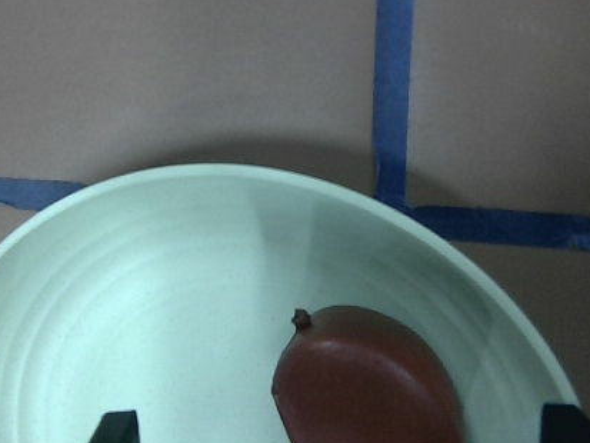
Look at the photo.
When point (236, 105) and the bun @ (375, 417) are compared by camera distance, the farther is point (236, 105).
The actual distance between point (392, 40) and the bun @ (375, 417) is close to 10 centimetres.
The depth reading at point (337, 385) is 17 centimetres.
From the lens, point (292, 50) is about 19 centimetres away.
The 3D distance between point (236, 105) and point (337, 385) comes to 8 centimetres.
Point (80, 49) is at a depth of 20 centimetres.
